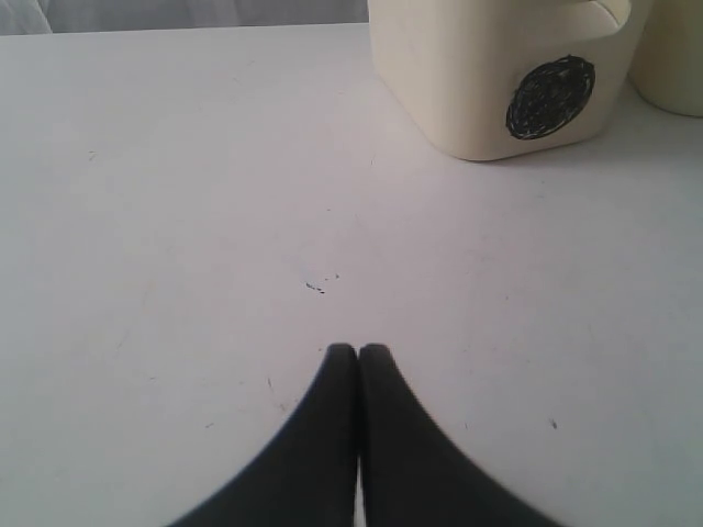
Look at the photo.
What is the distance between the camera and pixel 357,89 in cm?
55 centimetres

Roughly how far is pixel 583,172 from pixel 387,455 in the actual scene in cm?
39 centimetres

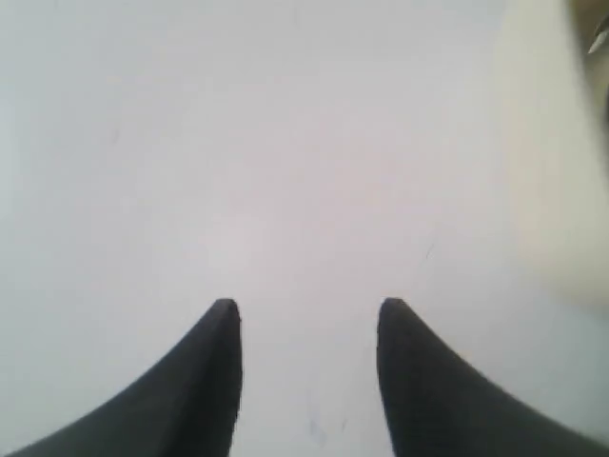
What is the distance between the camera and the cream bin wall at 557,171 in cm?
30 centimetres

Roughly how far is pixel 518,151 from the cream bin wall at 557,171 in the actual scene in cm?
3 centimetres

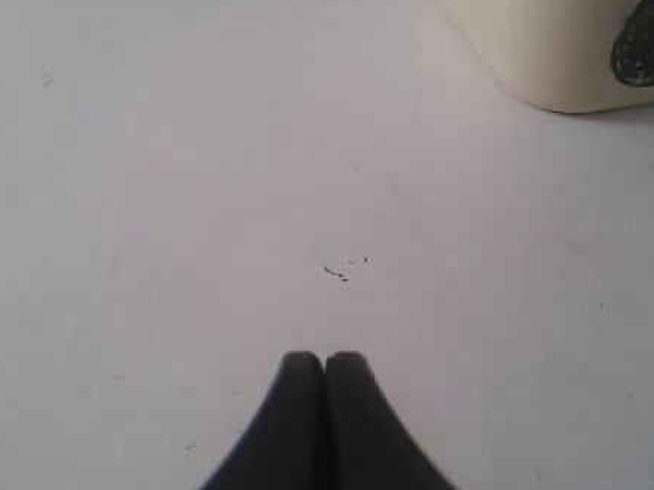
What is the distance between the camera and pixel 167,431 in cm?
27 centimetres

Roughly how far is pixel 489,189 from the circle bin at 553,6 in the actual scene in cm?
10 centimetres

